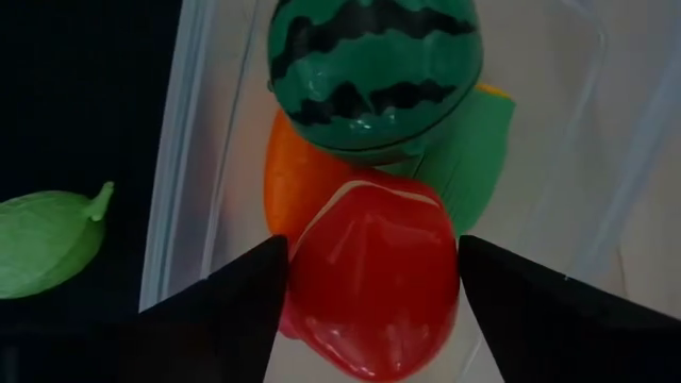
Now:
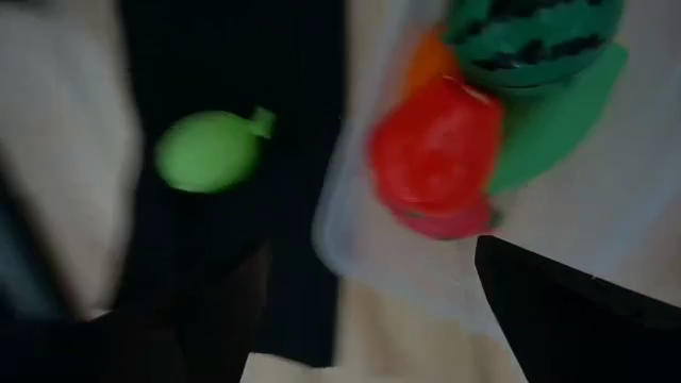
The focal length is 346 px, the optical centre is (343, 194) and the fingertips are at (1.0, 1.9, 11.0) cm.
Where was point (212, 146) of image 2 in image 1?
[32, 243]
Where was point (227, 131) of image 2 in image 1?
[57, 220]
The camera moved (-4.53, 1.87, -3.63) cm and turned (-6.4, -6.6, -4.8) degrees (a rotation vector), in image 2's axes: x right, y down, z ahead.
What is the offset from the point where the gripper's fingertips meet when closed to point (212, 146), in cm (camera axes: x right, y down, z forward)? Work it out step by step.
In image 1: (32, 243)
Lens distortion: small
Corrected for the turn = (32, 243) rotated by (6.4, 6.6, 4.8) degrees = (98, 179)
Disparity in x = 98 − 212 = -114 px
Pixels from centre = 98 − 343 = -245 px
Depth = (focal length × move right − pixels from centre × move ahead) / disparity = (346 × (-4.53) − (-245) × (-3.63)) / (-114) = (-1567.38 − 889.35) / (-114) = -2456.73 / (-114) = 21.6 cm
Right of the camera = (x − centre x) × depth / focal length = (212 − 343) × 21.6 / 346 = -8.2 cm
Down from the camera = (y − centre y) × depth / focal length = (146 − 194) × 21.6 / 346 = -3.0 cm
Offset = (right, down, depth) − fingertips = (-8.2, -3.0, 21.6) − (1.0, 1.9, 11.0) = (-9.2, -4.9, 10.6) cm
Between the fingers? no
